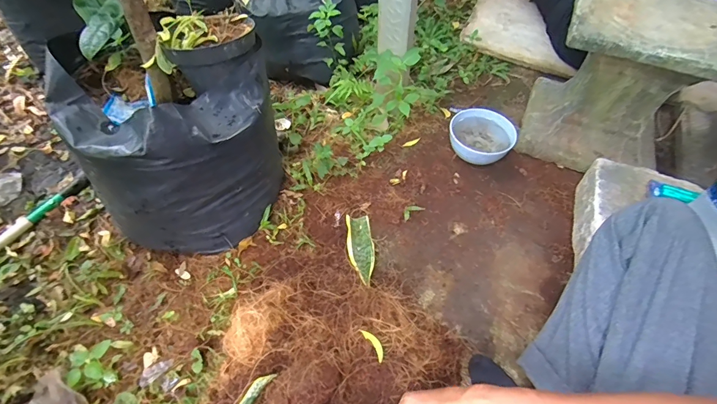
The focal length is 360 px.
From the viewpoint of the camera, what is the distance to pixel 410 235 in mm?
743

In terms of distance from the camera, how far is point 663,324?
1.335ft

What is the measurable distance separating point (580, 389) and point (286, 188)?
0.624 metres

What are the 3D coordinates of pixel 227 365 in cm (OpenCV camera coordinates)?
(-18.8, 23.5, 52.2)

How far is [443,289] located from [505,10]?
114.6 centimetres

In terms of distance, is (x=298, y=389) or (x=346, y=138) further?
(x=346, y=138)

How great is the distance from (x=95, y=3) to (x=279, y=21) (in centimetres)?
47.1

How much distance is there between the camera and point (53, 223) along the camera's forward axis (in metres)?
0.757

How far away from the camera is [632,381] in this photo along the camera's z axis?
393 millimetres

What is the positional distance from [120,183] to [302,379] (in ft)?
1.295

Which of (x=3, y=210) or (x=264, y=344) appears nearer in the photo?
(x=264, y=344)

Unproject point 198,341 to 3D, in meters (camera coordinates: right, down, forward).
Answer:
(-0.263, 0.230, 0.598)

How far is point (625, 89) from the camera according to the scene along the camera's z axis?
2.504 ft

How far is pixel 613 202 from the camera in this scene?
2.213 feet

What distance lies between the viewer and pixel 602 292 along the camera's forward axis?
46.2 cm

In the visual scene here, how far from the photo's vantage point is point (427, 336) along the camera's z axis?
576mm

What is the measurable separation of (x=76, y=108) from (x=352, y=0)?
0.727m

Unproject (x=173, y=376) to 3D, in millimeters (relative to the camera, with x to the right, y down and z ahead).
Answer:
(-295, 279, 580)

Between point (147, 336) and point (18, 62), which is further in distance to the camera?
point (18, 62)

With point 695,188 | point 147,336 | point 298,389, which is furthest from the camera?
point 695,188

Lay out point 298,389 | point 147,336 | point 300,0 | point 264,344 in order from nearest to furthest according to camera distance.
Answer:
point 298,389
point 264,344
point 147,336
point 300,0

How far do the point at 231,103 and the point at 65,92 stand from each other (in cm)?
25.2

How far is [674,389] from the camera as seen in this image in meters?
0.381
